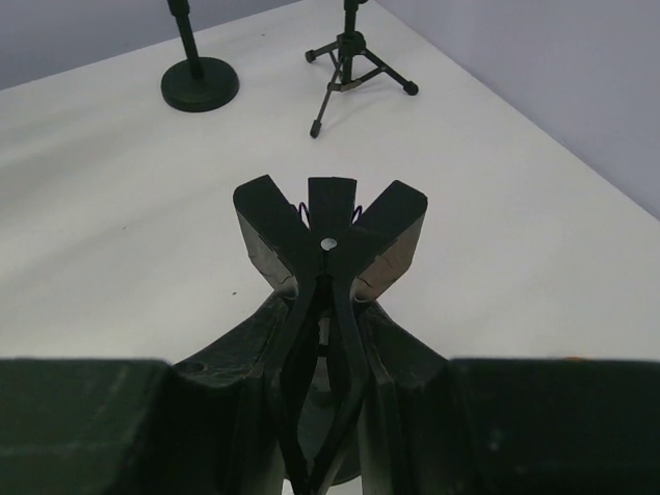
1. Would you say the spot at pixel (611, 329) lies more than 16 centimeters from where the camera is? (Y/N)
Y
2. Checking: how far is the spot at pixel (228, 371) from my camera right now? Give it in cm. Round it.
7
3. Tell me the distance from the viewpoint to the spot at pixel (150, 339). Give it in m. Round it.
0.39
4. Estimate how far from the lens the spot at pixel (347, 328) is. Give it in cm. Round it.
8
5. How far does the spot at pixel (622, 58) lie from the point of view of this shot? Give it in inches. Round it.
17
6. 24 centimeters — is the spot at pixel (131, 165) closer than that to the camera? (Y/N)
N
